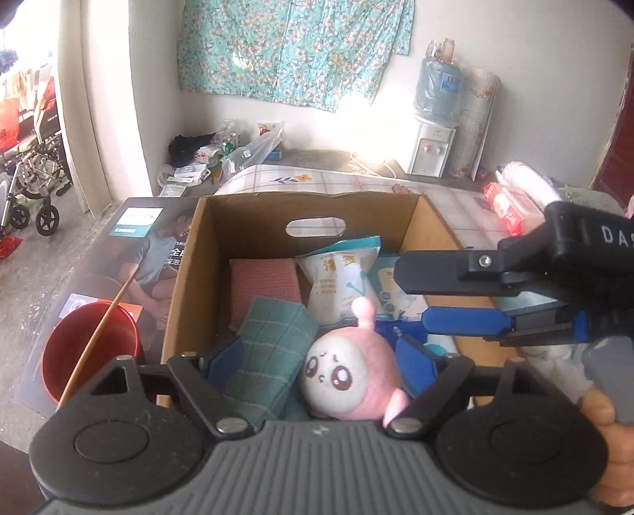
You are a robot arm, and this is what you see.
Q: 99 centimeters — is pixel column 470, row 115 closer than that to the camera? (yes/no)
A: no
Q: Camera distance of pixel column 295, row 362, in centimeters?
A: 26.2
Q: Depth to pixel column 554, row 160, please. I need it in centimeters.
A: 181.2
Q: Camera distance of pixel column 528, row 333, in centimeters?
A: 13.7
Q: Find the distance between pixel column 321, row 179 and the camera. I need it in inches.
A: 25.0
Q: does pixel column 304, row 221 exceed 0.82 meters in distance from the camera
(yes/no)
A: no
